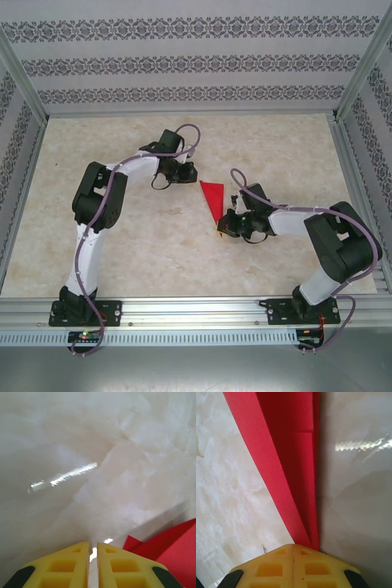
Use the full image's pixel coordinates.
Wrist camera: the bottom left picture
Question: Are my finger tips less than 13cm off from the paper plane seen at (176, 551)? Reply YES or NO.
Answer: YES

